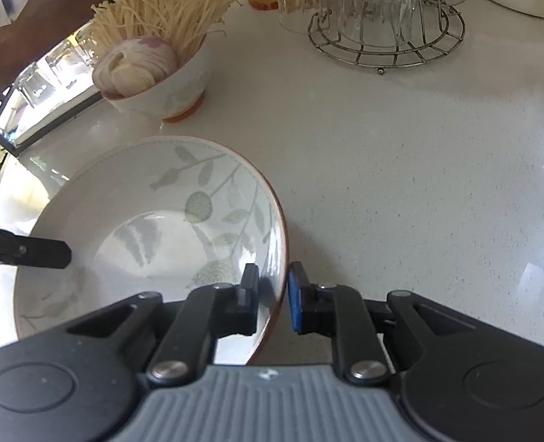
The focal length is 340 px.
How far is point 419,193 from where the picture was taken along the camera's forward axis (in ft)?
0.677

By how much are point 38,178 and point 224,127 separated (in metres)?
0.274

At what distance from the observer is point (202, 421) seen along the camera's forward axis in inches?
1.79

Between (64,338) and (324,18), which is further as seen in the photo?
(324,18)

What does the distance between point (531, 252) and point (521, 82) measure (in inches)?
6.30

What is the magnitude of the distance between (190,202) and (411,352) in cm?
16.6

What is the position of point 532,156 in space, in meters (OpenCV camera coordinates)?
(0.190, -0.042, 0.188)

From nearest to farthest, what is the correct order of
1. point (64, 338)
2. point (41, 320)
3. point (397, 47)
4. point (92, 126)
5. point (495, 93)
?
1. point (64, 338)
2. point (41, 320)
3. point (495, 93)
4. point (397, 47)
5. point (92, 126)

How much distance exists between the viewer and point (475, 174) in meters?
0.198

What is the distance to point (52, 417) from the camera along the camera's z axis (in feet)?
0.127

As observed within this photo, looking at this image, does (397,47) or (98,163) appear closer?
(98,163)

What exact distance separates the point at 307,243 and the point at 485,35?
0.281 m

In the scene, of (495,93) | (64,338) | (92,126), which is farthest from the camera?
(92,126)

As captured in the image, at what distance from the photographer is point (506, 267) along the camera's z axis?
165 mm

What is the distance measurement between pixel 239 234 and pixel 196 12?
20.7cm

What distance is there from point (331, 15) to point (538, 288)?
27.3 centimetres

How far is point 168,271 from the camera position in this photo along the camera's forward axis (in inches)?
7.93

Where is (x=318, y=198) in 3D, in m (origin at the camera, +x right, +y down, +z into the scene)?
(0.031, -0.015, 0.229)

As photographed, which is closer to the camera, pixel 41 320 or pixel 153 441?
pixel 153 441

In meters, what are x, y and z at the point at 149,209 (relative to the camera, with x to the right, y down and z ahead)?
(-0.081, -0.007, 0.213)

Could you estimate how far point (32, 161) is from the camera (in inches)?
15.46

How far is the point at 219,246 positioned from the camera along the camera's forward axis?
0.196 meters

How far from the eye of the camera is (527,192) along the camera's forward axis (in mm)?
180
